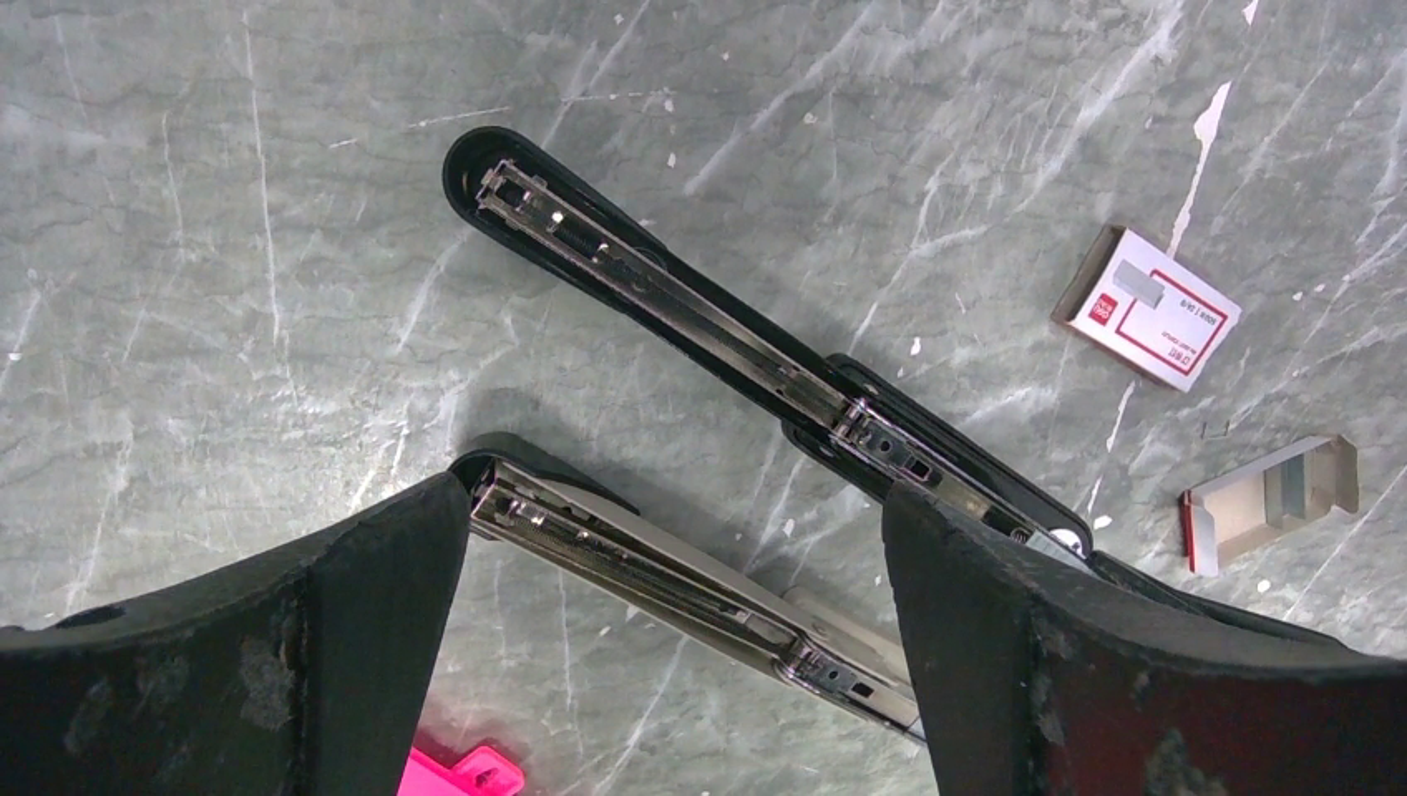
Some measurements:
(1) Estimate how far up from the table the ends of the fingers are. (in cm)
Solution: 9.8 cm
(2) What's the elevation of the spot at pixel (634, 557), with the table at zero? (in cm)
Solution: 2.5 cm
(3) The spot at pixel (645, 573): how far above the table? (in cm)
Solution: 2.3 cm
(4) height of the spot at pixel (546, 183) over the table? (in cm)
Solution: 2.3 cm
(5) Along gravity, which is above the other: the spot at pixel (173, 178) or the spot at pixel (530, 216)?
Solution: The spot at pixel (530, 216)
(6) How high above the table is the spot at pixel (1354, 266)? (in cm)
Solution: 0.0 cm
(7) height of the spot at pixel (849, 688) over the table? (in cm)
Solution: 2.7 cm
